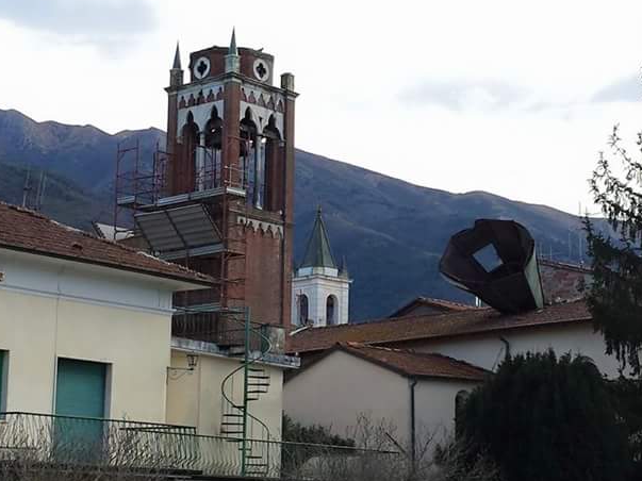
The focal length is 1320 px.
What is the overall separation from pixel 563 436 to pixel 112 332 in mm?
10620

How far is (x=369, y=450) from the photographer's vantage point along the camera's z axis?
27043mm

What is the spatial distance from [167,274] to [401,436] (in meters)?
12.4

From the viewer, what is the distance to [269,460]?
31.2 metres

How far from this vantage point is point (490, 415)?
3111 cm

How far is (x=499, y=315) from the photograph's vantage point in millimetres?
42999

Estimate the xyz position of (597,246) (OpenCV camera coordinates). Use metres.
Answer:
(6.78, 0.14, 32.35)

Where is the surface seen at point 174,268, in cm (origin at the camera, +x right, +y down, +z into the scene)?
(-312, 60, 2820)

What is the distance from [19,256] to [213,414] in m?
7.90

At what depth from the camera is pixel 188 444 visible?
90.9 feet

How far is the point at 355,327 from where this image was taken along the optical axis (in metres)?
48.6

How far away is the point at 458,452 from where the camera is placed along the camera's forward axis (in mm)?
28311

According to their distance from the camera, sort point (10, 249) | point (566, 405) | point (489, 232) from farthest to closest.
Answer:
point (489, 232)
point (566, 405)
point (10, 249)

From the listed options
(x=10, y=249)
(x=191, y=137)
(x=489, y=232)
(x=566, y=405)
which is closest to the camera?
(x=10, y=249)

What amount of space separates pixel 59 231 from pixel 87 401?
11.5ft

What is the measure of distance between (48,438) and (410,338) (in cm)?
2163

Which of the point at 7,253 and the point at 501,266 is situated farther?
the point at 501,266

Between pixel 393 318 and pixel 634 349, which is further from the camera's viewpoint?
pixel 393 318

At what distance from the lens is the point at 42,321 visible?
2561cm

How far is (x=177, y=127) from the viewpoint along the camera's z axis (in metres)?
53.4

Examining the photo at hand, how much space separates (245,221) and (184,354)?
20285 millimetres

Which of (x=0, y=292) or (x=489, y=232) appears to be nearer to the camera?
(x=0, y=292)

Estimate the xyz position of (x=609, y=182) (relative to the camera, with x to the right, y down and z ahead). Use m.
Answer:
(7.08, -1.42, 32.42)
